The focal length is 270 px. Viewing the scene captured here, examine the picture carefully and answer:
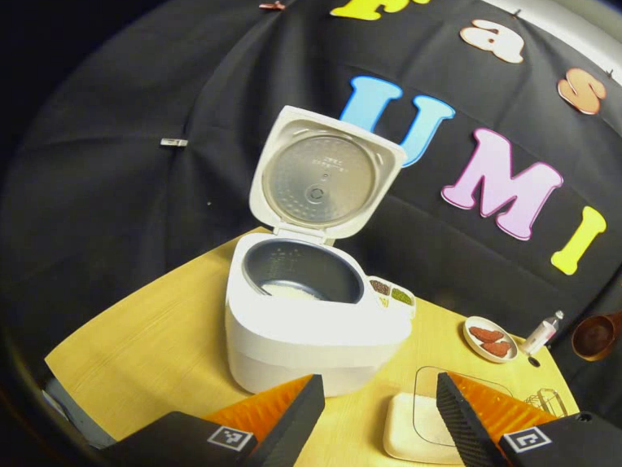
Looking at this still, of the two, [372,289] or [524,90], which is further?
[524,90]

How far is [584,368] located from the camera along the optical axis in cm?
38.7

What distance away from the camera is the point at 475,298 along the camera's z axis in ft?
2.417

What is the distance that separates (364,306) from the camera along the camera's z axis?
0.980ft

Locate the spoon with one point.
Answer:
(597, 336)

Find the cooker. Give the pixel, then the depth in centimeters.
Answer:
[312,321], 25.4 centimeters

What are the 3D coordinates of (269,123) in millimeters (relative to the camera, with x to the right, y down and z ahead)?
(-159, -419, 809)

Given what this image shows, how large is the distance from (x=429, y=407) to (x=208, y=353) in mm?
376

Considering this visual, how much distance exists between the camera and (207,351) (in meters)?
0.358

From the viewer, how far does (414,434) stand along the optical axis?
245 millimetres

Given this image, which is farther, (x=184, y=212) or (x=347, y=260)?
(x=184, y=212)

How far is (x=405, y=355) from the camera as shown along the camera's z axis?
0.459m

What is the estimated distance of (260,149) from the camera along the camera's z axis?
0.846 meters

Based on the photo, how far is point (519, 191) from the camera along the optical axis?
0.607m

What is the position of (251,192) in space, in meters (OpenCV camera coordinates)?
(-0.107, -0.081, 0.445)

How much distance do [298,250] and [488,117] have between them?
2.339 feet

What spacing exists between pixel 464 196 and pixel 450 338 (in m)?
0.478

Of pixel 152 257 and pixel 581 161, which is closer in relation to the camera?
pixel 581 161

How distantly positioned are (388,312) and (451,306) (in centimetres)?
63.8
